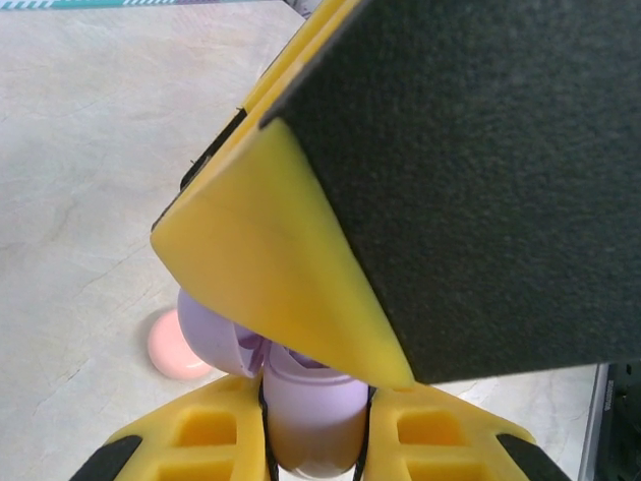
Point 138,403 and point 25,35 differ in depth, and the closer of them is point 138,403.
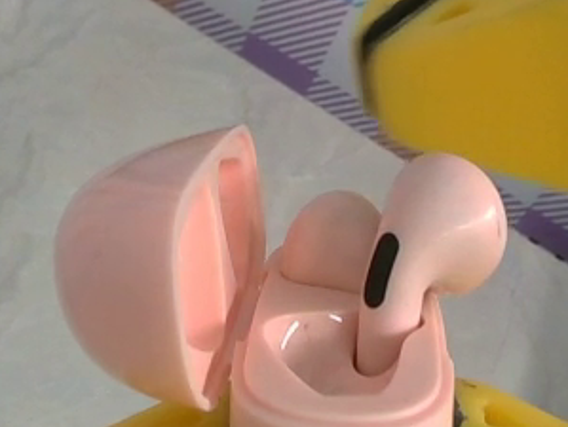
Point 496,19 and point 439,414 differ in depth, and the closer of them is point 439,414.
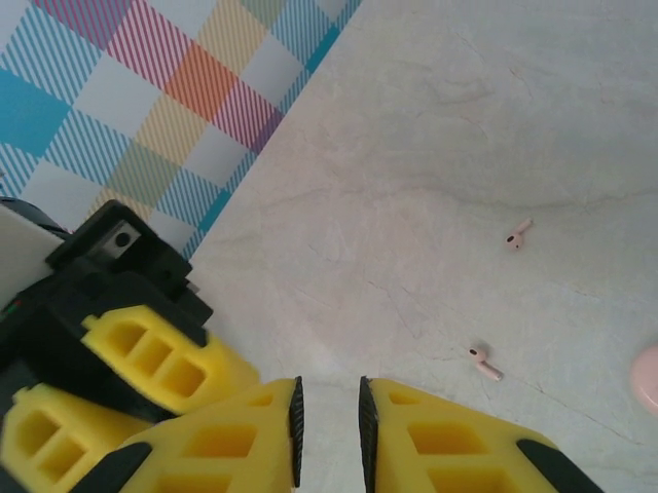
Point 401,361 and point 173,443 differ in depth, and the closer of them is point 173,443.
